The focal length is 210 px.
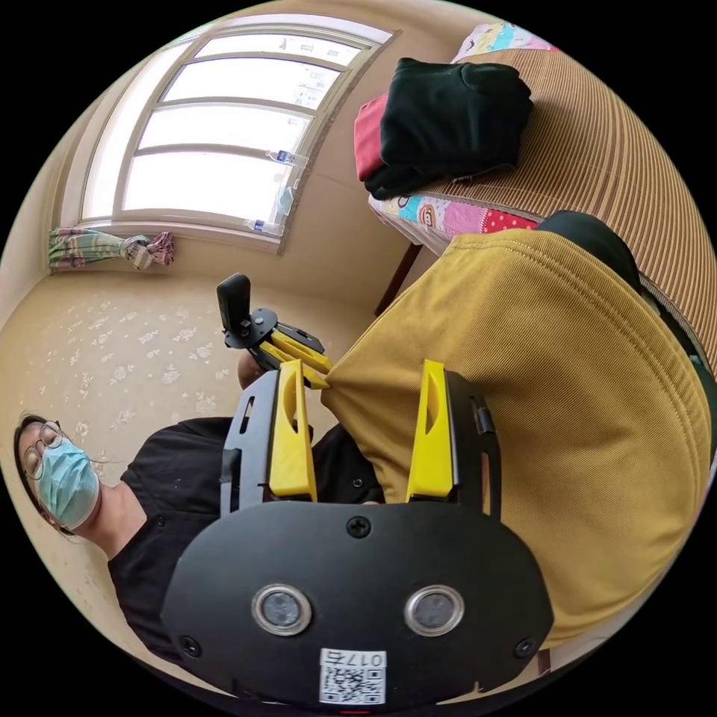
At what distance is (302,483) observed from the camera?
60mm

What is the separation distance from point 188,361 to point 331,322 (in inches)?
31.49

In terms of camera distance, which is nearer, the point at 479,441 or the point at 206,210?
the point at 479,441

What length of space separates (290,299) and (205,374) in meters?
0.749

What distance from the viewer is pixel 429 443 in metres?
0.072

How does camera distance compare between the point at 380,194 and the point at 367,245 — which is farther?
the point at 367,245

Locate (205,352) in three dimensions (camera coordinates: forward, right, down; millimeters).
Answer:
(686, -598, -49)

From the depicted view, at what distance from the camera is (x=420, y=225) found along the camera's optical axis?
0.447 meters

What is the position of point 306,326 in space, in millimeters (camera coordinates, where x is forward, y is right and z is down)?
(1097, -282, -208)

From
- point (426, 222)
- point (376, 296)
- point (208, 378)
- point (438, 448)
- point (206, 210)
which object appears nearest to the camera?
point (438, 448)

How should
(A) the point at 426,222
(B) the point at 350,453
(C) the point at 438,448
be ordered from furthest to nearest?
(A) the point at 426,222 > (B) the point at 350,453 > (C) the point at 438,448

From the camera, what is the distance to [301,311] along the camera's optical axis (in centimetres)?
118.2

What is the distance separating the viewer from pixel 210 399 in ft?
1.885

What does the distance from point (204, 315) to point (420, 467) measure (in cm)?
109.7

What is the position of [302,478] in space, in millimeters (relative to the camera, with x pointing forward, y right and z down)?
(61, -19, 37)

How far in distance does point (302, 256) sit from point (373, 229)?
0.472m

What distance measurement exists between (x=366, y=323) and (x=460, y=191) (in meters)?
1.116

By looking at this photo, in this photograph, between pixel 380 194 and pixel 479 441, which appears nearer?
pixel 479 441

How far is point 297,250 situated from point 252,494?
132.4 centimetres

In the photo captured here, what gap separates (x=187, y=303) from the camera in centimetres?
81.7

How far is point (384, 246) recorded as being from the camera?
48.73 inches

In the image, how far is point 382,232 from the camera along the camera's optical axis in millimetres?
1165

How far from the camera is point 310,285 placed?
1.297 meters
